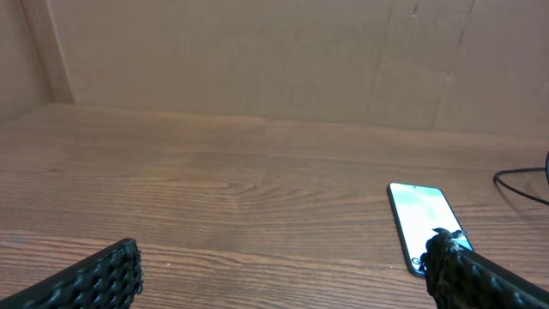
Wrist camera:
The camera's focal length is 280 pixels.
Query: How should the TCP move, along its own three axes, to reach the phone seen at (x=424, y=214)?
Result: 192 mm right, 153 mm down, 217 mm forward.
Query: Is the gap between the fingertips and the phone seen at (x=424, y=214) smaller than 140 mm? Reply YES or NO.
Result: NO.
